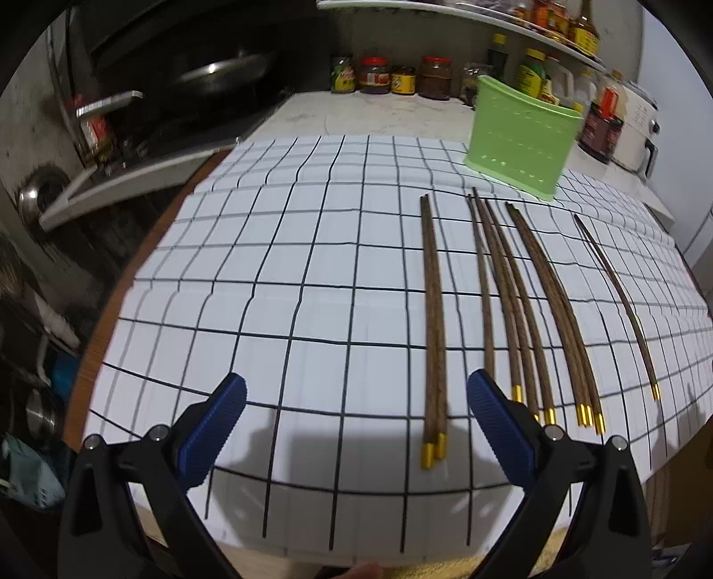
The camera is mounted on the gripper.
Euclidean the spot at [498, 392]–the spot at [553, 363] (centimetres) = 13
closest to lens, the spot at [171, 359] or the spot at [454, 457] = spot at [454, 457]
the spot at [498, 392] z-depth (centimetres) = 9
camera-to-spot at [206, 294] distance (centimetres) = 21
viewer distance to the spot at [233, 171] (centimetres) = 33
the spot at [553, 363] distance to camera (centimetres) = 17
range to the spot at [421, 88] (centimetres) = 57
